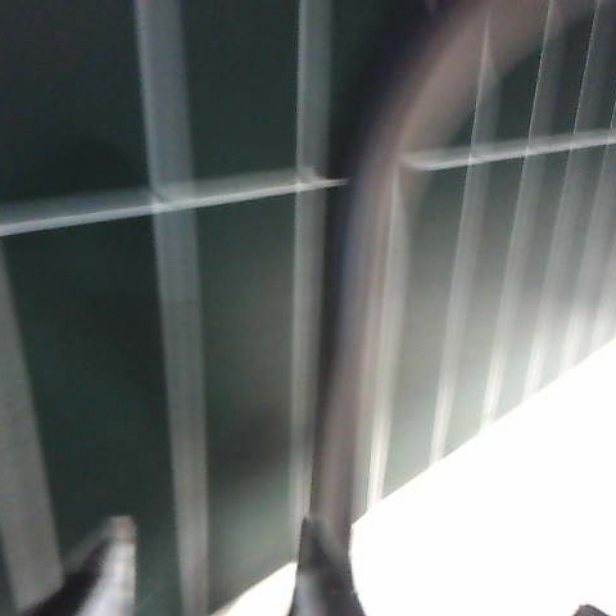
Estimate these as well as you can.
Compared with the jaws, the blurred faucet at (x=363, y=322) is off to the right.
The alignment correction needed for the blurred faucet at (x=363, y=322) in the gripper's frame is 0.040 m to the right and 0.022 m down.
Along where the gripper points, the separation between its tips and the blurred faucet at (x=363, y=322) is 0.110 m.
